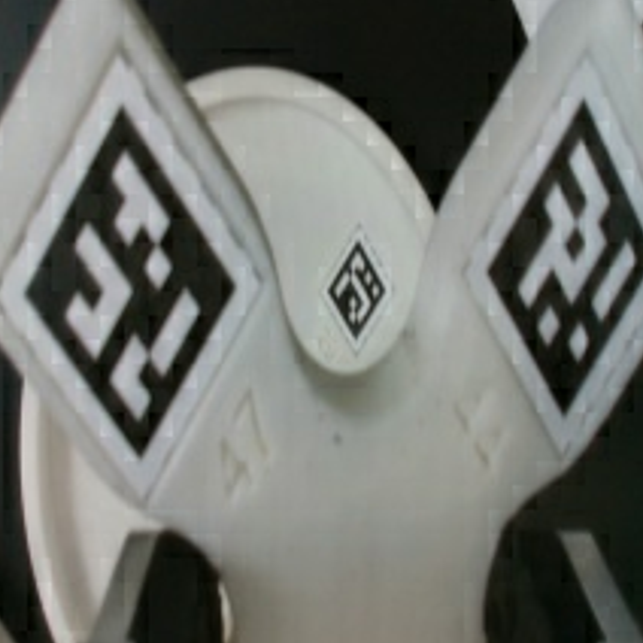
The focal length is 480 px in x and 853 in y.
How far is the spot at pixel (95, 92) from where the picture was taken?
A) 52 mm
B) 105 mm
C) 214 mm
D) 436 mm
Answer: A
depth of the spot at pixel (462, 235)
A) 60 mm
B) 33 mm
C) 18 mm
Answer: A
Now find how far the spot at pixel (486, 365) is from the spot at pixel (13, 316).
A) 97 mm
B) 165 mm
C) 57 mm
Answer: C
